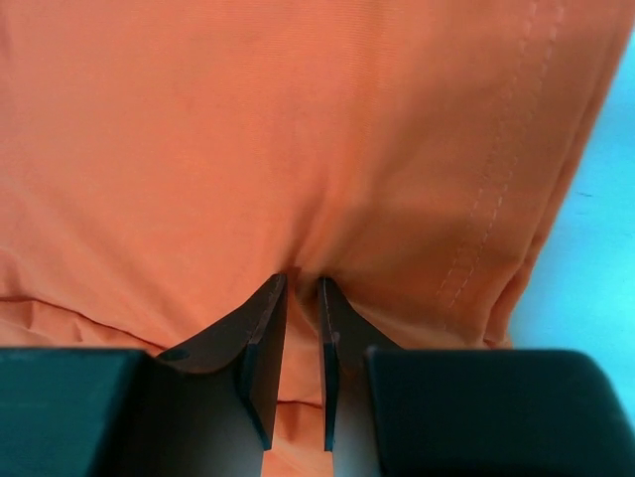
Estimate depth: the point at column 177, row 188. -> It's roughly 6.1 inches from the lens.
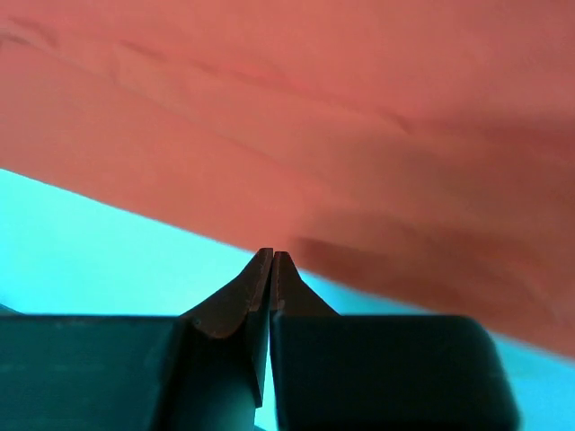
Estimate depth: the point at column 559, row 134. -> It's roughly 4.6 inches from the lens.
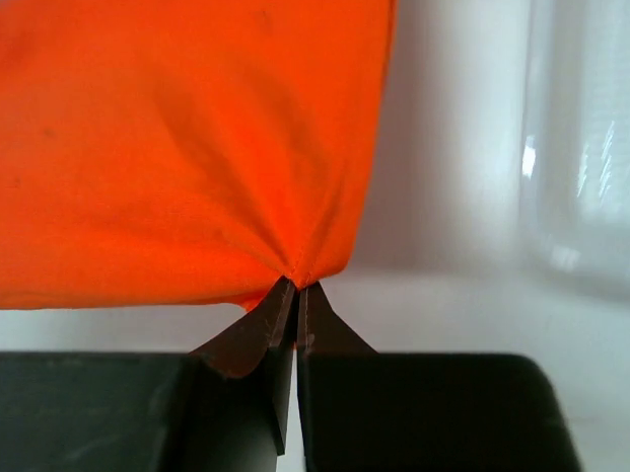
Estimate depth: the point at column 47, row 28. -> It's roughly 9.1 inches from the lens.
